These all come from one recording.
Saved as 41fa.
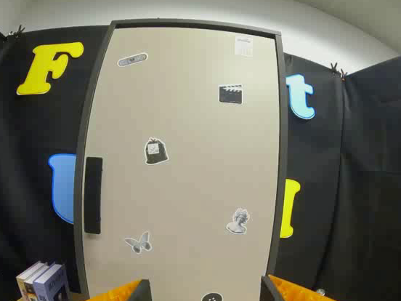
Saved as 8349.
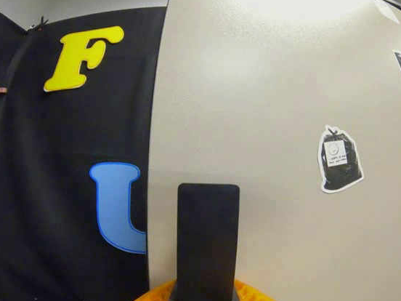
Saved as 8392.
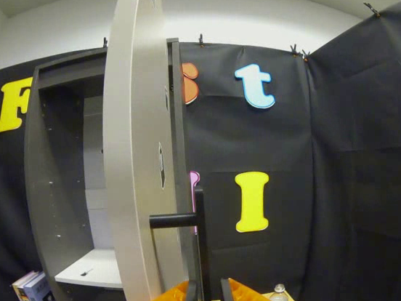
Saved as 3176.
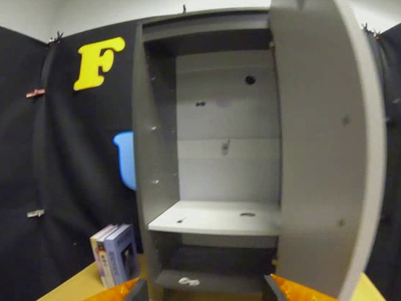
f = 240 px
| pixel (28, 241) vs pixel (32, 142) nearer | pixel (28, 241) |
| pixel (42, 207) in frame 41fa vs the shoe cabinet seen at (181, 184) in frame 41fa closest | shoe cabinet seen at (181, 184) in frame 41fa |
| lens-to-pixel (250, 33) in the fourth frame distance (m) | 0.555 |
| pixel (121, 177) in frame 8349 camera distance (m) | 0.693 |
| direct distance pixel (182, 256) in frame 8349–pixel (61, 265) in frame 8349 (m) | 0.786 |
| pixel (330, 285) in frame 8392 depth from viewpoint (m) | 0.836 |
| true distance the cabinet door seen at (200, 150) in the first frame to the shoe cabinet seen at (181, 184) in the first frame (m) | 0.075 |
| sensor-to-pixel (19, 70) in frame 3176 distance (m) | 0.891 |
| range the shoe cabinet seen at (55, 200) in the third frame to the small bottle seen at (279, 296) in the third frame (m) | 0.709 |
